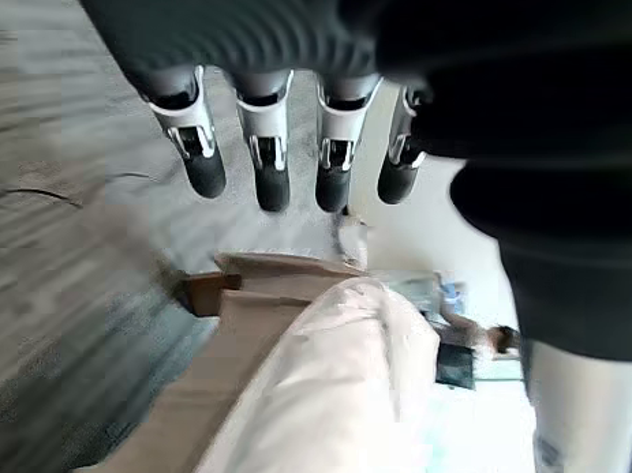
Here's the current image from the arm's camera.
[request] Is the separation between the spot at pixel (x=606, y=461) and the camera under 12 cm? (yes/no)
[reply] no
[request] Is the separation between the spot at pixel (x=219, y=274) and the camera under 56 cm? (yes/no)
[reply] no
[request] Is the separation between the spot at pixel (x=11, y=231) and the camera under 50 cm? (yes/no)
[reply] no
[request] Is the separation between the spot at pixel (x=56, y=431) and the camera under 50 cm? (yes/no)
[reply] no
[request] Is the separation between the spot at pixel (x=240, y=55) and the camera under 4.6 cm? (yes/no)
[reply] no
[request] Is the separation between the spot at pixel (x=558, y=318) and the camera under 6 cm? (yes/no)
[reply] no
